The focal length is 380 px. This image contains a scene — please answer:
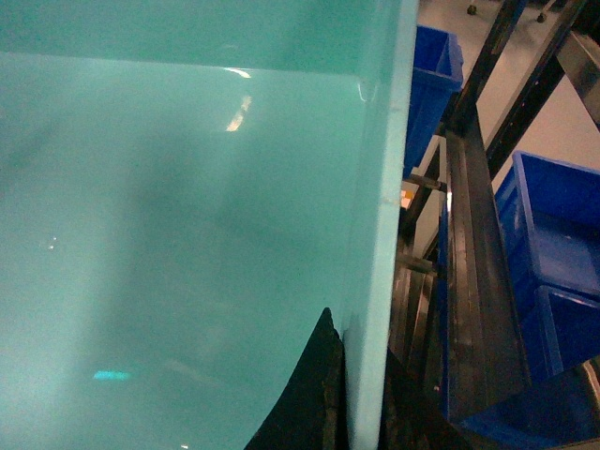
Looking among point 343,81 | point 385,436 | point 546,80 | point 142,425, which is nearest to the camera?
point 385,436

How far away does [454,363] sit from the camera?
16.16 inches

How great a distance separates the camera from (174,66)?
0.666ft

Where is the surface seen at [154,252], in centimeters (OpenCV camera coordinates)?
(-7.2, 0.9, 17.6)

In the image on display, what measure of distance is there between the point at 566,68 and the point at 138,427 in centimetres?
78.9

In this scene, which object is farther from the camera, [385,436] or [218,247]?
[218,247]

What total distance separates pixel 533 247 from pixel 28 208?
0.85m

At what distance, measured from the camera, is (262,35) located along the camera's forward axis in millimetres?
180

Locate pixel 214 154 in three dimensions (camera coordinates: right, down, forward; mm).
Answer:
(-47, -40, 188)

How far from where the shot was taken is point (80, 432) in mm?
154

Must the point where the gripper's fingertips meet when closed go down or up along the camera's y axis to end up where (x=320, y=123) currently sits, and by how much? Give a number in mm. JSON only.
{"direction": "up", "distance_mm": 77}

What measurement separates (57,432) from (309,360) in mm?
140

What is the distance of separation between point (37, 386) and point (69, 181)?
0.321ft

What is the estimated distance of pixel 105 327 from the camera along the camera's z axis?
0.548 ft

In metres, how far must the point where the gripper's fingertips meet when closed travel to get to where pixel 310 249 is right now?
0.07

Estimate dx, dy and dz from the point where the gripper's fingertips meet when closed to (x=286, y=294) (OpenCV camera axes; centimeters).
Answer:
(-1.8, 0.4, 6.3)

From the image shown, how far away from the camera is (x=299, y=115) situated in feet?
0.61

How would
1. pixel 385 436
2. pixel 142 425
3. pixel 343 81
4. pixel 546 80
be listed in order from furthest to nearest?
pixel 546 80 > pixel 343 81 > pixel 142 425 > pixel 385 436

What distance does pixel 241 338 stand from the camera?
16.0cm

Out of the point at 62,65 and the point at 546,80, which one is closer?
the point at 62,65

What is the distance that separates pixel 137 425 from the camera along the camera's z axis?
15.3cm

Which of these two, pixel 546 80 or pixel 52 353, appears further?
pixel 546 80

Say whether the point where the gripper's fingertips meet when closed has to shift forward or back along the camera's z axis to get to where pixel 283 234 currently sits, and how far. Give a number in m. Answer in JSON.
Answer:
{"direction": "forward", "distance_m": 0.071}

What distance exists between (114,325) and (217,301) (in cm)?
4.7

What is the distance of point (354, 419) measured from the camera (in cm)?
6.9

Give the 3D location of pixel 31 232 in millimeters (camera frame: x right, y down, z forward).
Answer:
(-136, -1, 184)

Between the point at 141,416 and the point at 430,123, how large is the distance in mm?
586
